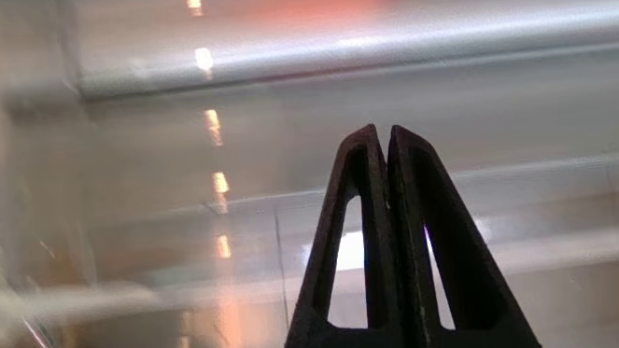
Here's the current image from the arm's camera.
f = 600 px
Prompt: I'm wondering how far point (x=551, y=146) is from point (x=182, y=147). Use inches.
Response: 7.0

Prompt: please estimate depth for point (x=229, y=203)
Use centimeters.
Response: 28.8

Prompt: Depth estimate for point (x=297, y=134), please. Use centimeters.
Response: 29.2

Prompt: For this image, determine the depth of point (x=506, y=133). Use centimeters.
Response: 29.0

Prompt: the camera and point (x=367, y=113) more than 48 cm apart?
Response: No.

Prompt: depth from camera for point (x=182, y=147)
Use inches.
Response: 11.4

